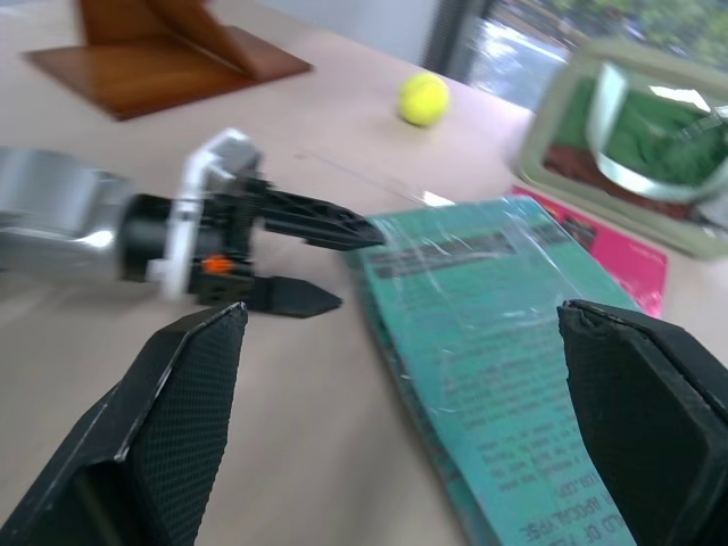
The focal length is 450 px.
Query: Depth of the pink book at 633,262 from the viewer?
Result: 39.3 cm
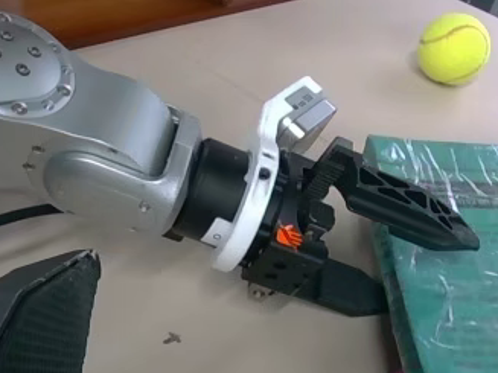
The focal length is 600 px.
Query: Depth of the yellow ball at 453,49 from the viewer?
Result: 50.0 cm
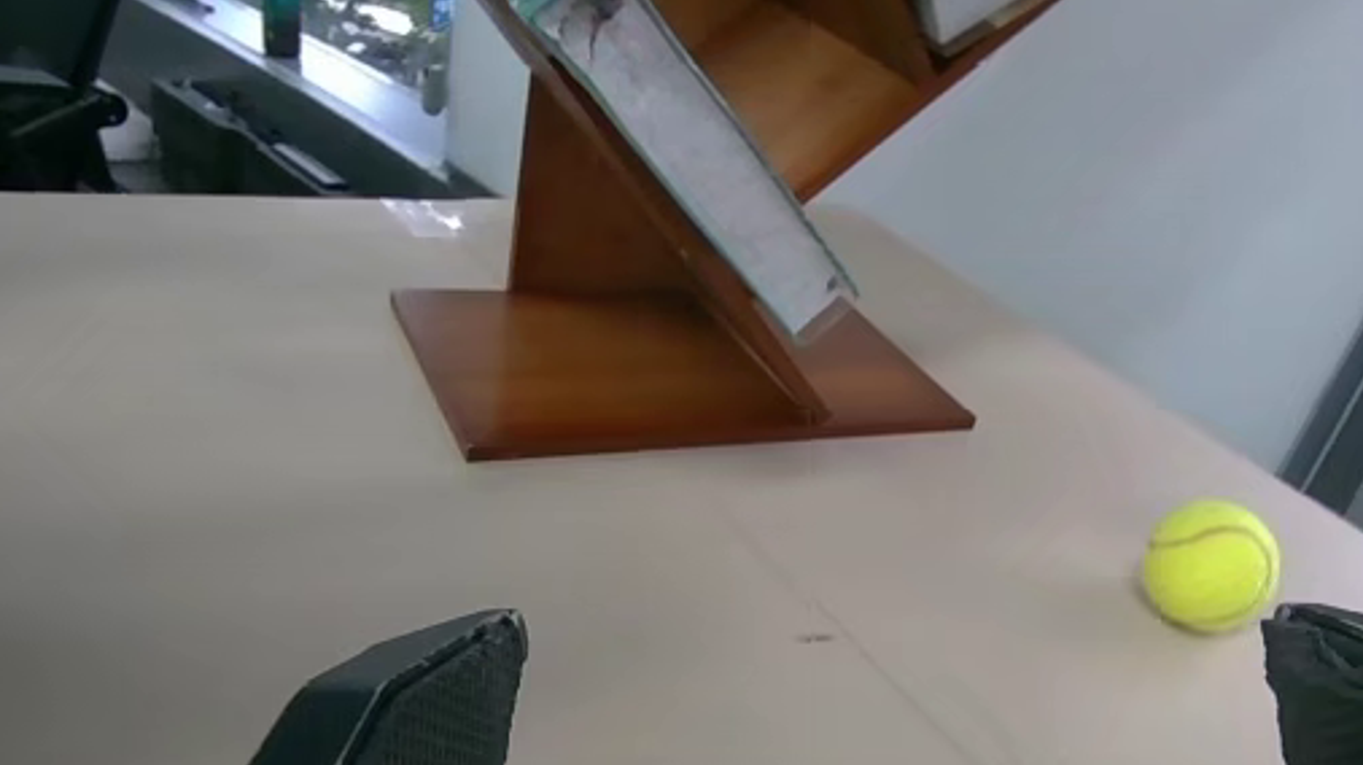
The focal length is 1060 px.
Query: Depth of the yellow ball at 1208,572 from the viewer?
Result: 46.9 cm
